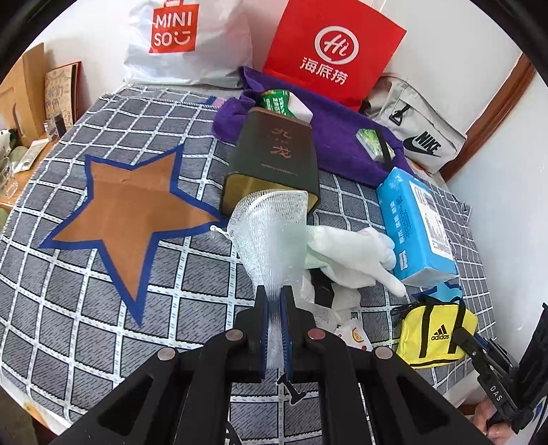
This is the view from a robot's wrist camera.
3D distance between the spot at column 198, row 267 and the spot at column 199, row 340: 59 mm
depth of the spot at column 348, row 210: 274 mm
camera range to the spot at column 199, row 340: 138 mm
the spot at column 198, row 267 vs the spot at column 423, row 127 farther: The spot at column 423, row 127
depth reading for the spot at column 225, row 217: 205 mm
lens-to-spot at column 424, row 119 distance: 392 mm
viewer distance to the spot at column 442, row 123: 398 mm
